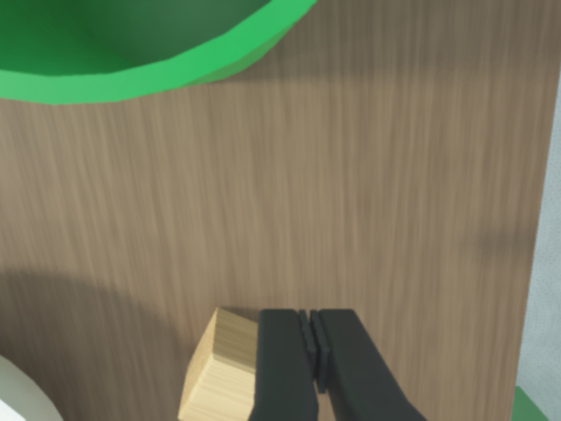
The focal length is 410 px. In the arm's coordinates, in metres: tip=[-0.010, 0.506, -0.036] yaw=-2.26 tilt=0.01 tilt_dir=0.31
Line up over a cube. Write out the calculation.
Cube: at (221, 371)
Where the gripper would land: (283, 233)
Gap right in the picture ≈ -0.023 m
Gap up in the picture ≈ -0.038 m
Picture right, in the arm's axes = (cos(yaw), sin(yaw)) = (cos(-2.26), sin(-2.26)) = (-0.636, -0.772)
Picture up, in the arm's axes = (-sin(yaw), cos(yaw)) = (0.772, -0.636)
Move = gap right · picture right + gap up · picture up = -0.023 · (-0.636, -0.772) + (-0.038) · (0.772, -0.636) = (-0.015, 0.042) m
New position = tip + move = (-0.010, 0.506) + (-0.015, 0.042) = (-0.025, 0.548) m
Length of the move = √((-0.015)² + 0.042²) = 0.045 m
Lined up before moving (within 0.02 m)? 0.045 ≥ 0.02, so no
